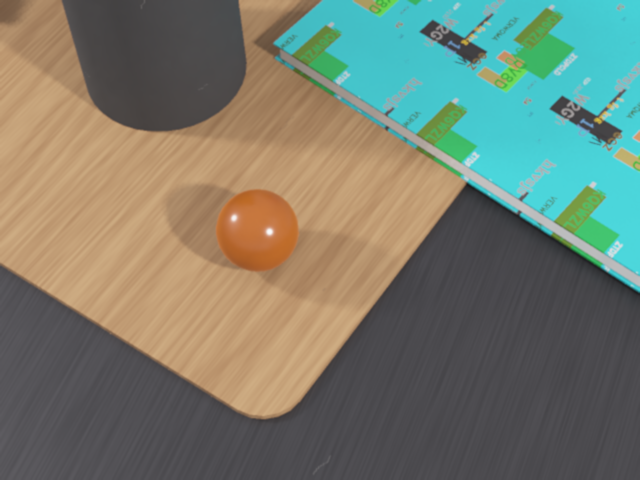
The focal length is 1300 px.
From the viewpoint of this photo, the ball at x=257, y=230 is 470 mm away.
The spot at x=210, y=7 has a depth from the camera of 491 mm.
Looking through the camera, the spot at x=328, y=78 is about 532 mm away.
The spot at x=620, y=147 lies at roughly 506 mm from the camera.
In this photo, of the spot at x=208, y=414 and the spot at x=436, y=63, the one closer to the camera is the spot at x=208, y=414.
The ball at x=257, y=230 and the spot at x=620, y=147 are 148 mm apart.
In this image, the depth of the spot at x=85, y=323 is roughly 486 mm.
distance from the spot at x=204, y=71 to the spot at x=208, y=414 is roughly 138 mm
